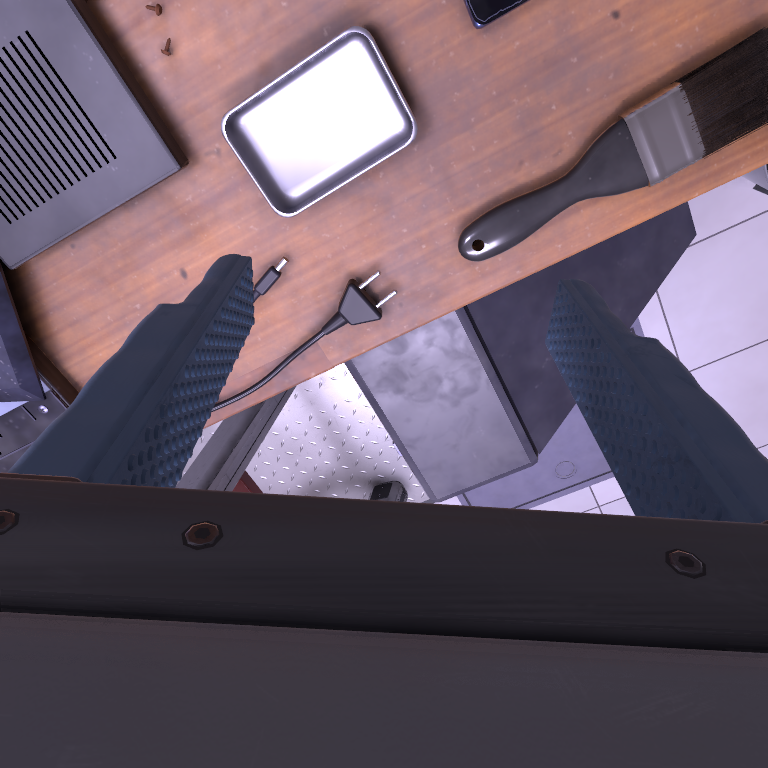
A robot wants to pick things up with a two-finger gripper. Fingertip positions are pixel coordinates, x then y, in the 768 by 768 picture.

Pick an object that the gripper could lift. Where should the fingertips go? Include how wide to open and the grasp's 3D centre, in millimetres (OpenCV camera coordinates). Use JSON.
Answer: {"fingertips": [[281, 57], [357, 186]], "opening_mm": 90, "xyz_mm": [-41, -169, 398]}

